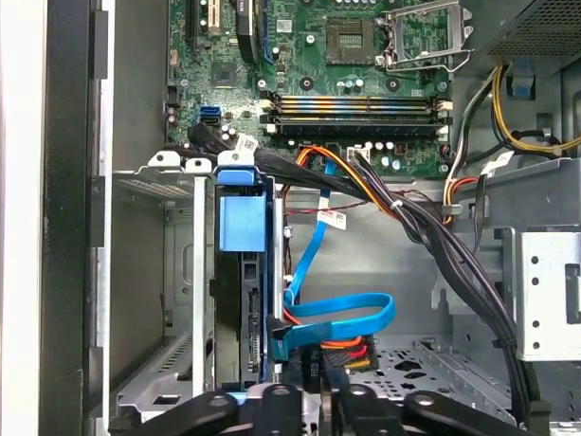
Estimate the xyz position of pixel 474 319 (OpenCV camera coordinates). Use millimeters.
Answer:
(144, 80, 291)

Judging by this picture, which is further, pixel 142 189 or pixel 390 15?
pixel 390 15

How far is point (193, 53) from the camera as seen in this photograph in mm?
321

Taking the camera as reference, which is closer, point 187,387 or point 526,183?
point 187,387

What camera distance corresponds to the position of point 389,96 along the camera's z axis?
12.83 inches

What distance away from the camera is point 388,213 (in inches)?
10.71

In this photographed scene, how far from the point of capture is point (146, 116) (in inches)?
10.29

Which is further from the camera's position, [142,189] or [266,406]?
[142,189]

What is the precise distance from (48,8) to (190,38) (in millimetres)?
168

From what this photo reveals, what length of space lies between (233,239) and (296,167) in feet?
0.31

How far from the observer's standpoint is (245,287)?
0.18m

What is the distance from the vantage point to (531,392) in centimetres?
18.8

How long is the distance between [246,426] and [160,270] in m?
0.23

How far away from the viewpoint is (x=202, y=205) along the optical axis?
0.18 meters

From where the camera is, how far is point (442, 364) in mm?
275

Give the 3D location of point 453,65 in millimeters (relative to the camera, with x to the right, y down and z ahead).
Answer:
(137, -128, 315)

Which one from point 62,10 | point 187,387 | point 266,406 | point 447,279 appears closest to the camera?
point 266,406

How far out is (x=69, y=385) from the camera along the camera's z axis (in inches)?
6.20

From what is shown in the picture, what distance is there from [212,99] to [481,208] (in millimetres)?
229

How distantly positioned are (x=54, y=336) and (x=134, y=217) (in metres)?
0.11

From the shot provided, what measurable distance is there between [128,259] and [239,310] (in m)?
0.10

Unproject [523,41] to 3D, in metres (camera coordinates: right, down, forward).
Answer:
(0.174, -0.132, 0.279)

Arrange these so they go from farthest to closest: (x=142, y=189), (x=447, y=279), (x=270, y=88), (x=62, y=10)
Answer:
(x=270, y=88)
(x=142, y=189)
(x=447, y=279)
(x=62, y=10)
